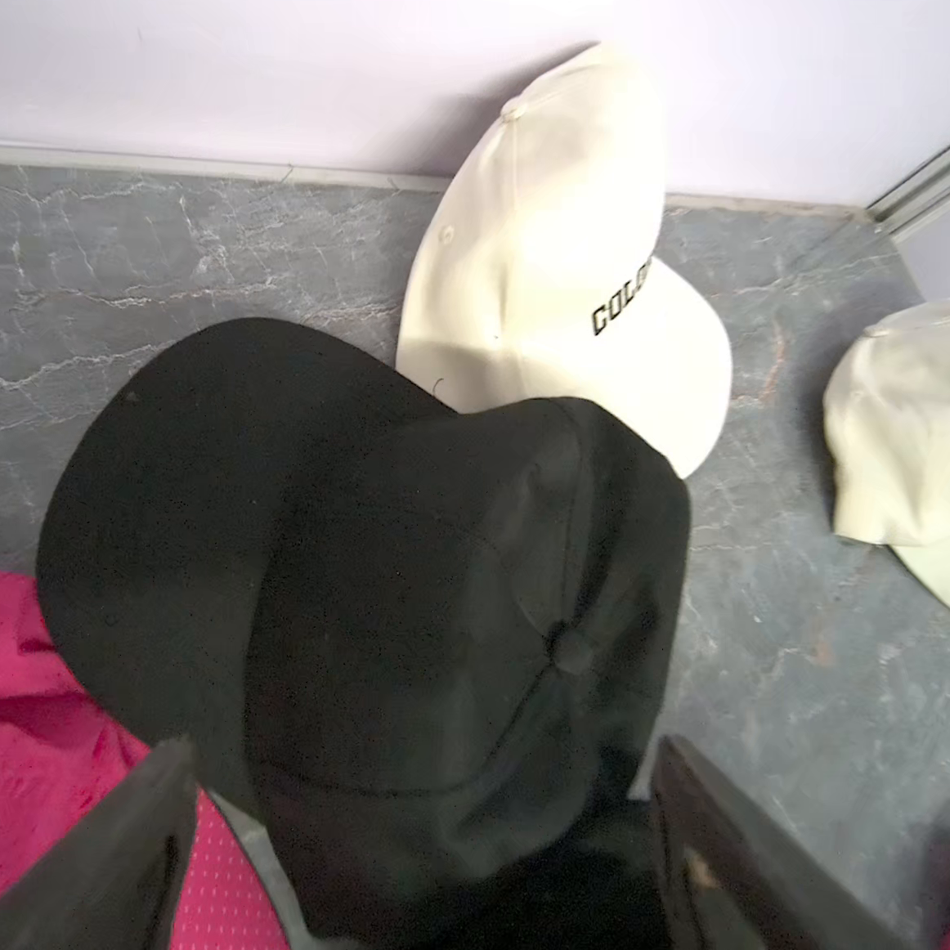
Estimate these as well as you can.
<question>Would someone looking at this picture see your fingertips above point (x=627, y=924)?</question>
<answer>yes</answer>
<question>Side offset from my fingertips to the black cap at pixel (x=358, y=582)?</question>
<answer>left: 1.7 centimeters</answer>
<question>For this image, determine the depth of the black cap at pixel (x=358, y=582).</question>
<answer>17.8 centimeters</answer>
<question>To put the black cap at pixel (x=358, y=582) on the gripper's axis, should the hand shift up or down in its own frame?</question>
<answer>down</answer>
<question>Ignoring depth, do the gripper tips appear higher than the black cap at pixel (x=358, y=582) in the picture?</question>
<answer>no</answer>
